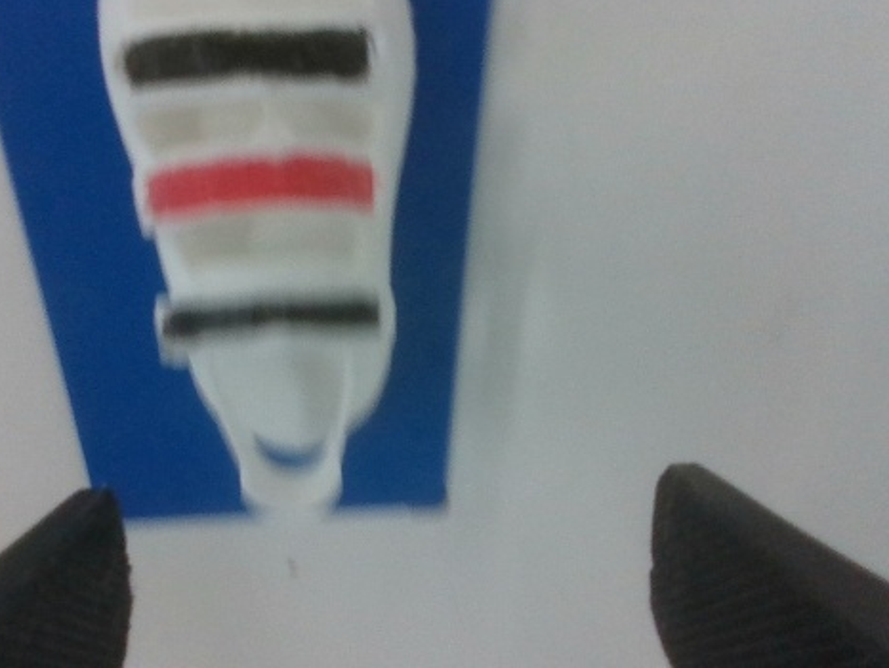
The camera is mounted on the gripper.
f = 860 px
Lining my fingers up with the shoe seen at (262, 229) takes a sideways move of 2.6 cm to the left.
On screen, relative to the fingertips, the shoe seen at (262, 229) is higher.
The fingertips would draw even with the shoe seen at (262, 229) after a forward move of 6.2 cm.
